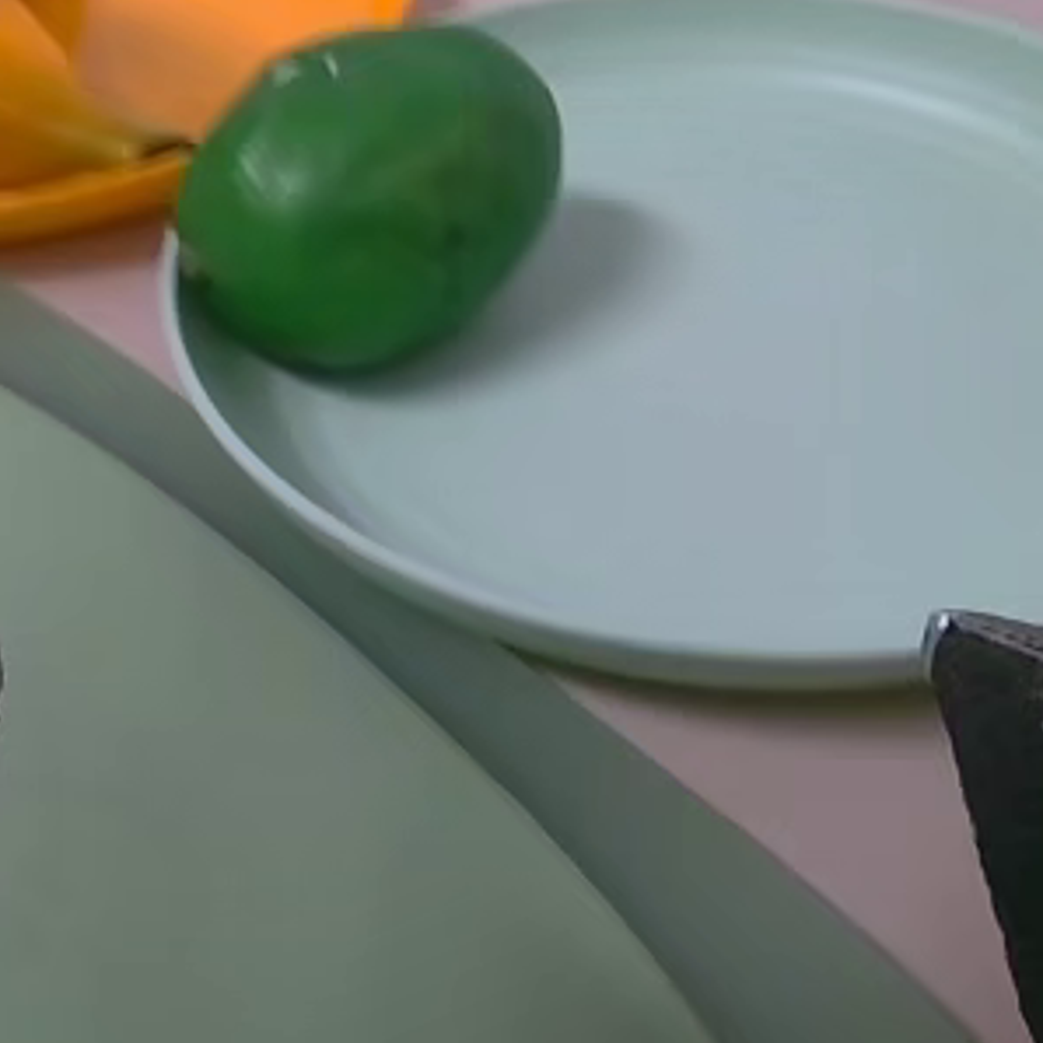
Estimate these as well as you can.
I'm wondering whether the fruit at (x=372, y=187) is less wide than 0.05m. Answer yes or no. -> no
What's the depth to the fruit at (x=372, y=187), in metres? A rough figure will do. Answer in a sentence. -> The z-distance from the camera to the fruit at (x=372, y=187) is 0.23m.
